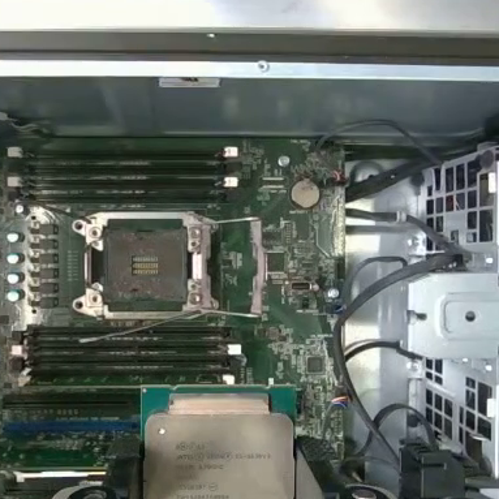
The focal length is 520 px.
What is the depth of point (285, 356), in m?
0.374
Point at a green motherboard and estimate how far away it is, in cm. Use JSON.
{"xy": [54, 323], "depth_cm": 36.9}
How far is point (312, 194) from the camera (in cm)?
36.7
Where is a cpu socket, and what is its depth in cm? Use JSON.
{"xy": [146, 258], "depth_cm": 36.7}
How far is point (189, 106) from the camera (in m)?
0.300
